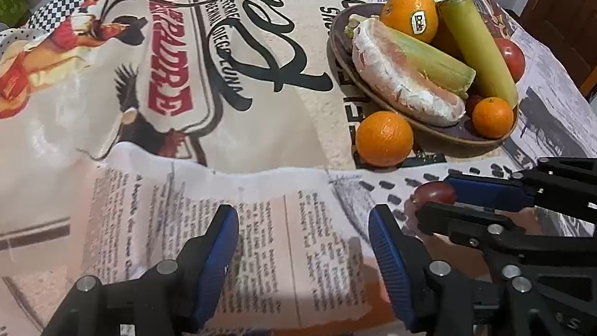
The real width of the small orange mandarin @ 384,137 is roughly 37 millimetres.
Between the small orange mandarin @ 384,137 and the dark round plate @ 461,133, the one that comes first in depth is the small orange mandarin.
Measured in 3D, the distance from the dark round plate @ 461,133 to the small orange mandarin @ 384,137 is 76 millimetres.
